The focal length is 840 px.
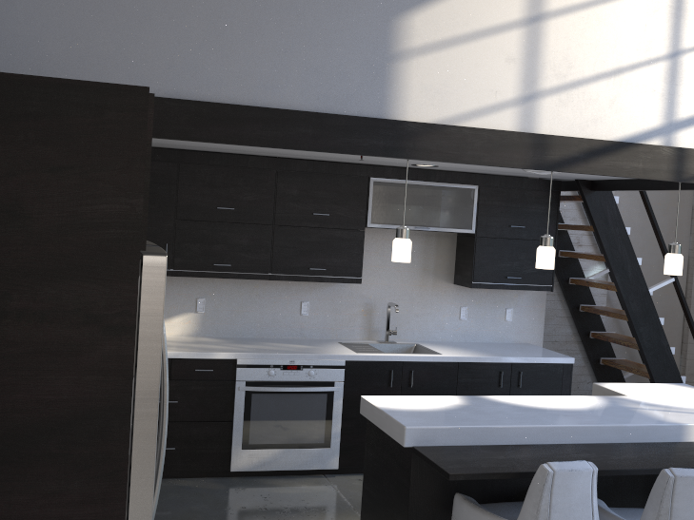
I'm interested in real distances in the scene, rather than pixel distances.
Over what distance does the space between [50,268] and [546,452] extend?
104 inches

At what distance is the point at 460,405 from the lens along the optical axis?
4349 millimetres

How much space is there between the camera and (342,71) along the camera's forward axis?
13.8 ft

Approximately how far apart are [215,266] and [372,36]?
2.44 m

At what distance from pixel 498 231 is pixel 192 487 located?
3.05 m

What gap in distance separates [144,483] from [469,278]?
4.86 meters

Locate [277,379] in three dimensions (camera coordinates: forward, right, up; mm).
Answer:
(5917, -488, -839)

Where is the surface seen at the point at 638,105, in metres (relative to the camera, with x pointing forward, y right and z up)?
(4.75, 1.62, 0.87)

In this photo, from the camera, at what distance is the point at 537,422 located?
161 inches

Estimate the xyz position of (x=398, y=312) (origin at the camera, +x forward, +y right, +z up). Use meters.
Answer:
(6.91, 0.42, -0.43)

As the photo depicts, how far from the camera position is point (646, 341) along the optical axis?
275 inches

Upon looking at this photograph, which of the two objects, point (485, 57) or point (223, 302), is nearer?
point (485, 57)

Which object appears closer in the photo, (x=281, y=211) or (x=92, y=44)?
(x=92, y=44)

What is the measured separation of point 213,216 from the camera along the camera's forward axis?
6061 mm

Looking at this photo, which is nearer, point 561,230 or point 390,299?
point 390,299

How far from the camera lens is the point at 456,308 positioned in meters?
7.07

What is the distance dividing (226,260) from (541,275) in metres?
2.58

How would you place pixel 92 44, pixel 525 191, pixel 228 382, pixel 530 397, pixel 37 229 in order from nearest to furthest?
pixel 37 229 < pixel 92 44 < pixel 530 397 < pixel 228 382 < pixel 525 191

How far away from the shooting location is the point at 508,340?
7237 mm

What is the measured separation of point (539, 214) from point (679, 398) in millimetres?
2280

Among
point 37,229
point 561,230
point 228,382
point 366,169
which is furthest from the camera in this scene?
point 561,230

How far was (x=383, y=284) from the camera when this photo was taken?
6.85 m

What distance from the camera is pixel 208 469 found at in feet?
19.2
